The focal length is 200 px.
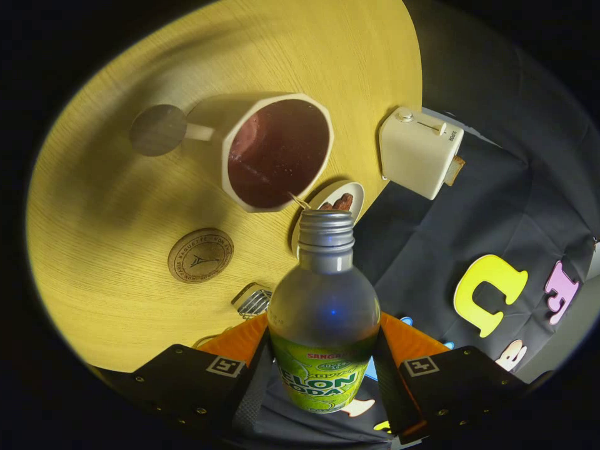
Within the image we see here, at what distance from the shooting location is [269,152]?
0.540 feet

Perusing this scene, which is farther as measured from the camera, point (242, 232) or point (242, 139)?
point (242, 232)

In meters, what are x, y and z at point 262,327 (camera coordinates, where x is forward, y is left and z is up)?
(0.115, 0.026, -0.074)

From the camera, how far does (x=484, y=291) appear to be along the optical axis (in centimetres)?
46.3

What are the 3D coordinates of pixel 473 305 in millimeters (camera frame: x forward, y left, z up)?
(464, -591, -322)

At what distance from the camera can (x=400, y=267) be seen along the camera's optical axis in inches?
23.64

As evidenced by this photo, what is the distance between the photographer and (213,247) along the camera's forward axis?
0.248m

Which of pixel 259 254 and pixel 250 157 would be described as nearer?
pixel 250 157

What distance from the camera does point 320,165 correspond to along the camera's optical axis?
0.459ft

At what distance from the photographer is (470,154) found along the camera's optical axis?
611 mm

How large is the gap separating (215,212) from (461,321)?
795mm

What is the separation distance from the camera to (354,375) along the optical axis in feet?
0.299

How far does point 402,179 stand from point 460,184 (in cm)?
39.4

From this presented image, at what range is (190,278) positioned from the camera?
0.243m

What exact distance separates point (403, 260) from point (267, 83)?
65.6cm

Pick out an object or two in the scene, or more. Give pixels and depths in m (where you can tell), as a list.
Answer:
- round brown coaster (200, 255): 0.239 m
- small white plate (357, 195): 0.441 m
- white toaster (420, 152): 0.324 m
- silver bottle (323, 306): 0.088 m
- white cup (277, 153): 0.160 m
- yellow wooden table (128, 206)

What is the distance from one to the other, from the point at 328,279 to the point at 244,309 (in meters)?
0.302

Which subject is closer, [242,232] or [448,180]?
[242,232]
